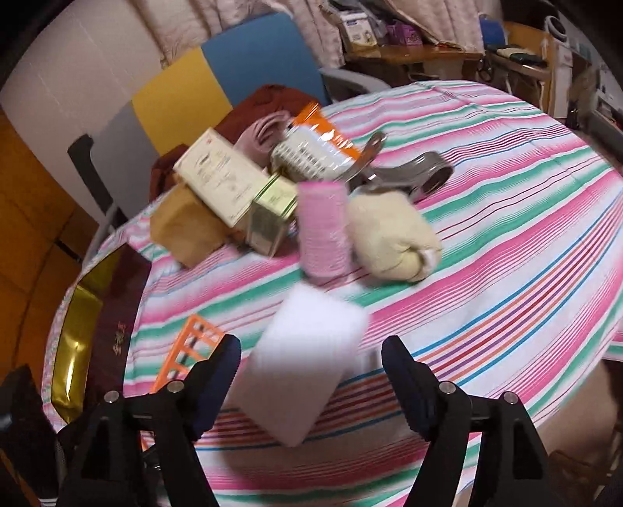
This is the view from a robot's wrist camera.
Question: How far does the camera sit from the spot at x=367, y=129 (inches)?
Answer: Approximately 11.7 in

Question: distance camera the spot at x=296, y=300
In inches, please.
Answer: Approximately 6.5 in

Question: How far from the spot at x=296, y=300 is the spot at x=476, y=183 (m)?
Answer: Approximately 0.212 m

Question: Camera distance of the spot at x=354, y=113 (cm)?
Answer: Approximately 34.3 cm

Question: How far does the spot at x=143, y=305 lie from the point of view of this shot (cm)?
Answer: Approximately 25.5 cm

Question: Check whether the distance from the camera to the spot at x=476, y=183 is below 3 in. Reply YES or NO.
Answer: NO

